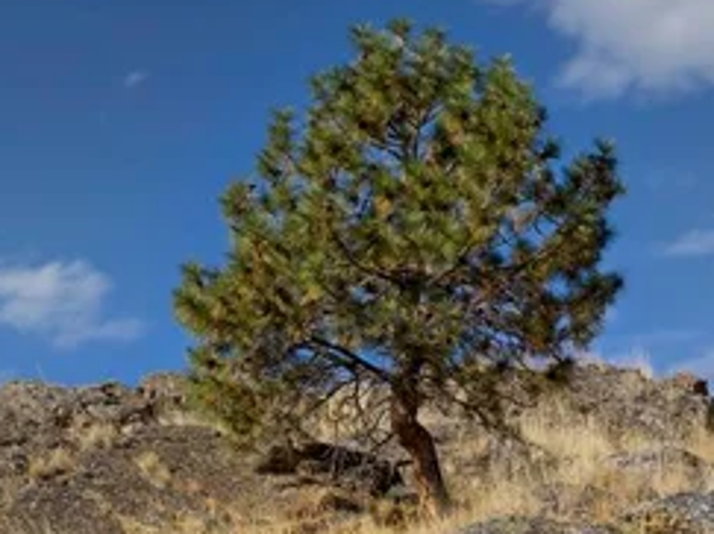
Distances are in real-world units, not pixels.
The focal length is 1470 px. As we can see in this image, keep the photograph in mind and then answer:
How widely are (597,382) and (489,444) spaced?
18.2ft

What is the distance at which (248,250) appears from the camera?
783 inches

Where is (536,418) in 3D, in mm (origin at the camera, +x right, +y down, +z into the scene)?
(3205, 2730, 26729)

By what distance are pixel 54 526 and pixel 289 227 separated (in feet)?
16.7

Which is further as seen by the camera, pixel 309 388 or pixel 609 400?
pixel 609 400

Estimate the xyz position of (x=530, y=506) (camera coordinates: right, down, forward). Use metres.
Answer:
(2.22, 3.08, 19.04)

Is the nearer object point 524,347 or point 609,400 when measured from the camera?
point 524,347

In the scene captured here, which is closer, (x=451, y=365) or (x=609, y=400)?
(x=451, y=365)

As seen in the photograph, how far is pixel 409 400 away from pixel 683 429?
8269 mm

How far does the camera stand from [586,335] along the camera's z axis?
20754 mm

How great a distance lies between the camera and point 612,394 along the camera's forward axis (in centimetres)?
2845

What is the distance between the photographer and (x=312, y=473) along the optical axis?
2146 centimetres

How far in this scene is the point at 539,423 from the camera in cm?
2636

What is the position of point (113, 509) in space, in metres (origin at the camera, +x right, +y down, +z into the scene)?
(-3.35, 3.33, 19.89)

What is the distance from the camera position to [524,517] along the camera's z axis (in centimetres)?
1748

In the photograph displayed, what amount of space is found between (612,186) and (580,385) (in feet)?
29.4

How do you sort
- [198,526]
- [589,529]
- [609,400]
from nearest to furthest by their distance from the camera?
[589,529], [198,526], [609,400]

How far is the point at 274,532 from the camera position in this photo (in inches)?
762

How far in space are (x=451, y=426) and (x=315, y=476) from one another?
464 cm

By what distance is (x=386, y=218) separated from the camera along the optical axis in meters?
19.6

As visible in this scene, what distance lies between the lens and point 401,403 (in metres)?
20.4

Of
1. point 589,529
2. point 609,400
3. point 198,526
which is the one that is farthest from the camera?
point 609,400

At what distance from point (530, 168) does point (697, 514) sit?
551 centimetres
